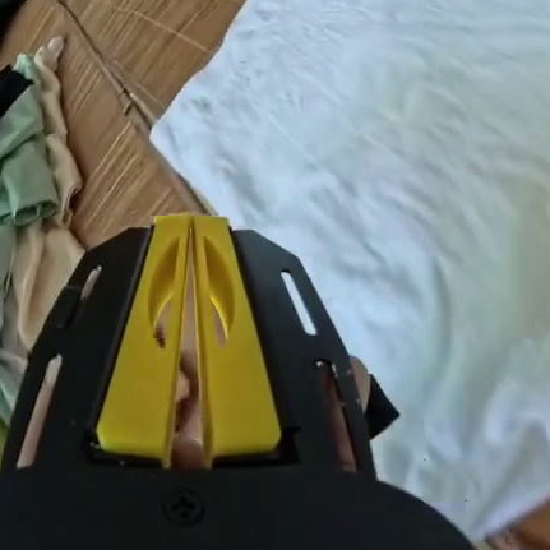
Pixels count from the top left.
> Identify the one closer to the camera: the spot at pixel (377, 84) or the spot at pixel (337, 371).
spot at pixel (337, 371)
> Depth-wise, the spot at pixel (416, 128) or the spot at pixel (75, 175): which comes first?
spot at pixel (416, 128)
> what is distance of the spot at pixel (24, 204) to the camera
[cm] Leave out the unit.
34.7
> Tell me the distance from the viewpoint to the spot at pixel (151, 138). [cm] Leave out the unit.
31.7
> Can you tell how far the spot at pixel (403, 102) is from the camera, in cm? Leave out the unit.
20.1
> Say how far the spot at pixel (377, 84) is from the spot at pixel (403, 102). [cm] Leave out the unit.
2.4
